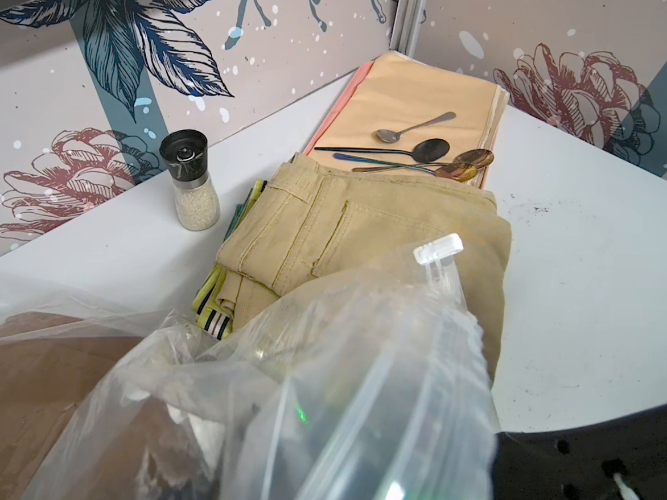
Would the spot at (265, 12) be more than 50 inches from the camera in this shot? no
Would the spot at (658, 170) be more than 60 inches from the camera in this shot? no
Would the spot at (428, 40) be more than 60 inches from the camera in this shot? no
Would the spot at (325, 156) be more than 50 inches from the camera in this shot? no
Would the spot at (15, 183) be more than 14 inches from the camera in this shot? yes
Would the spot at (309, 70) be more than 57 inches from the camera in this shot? no
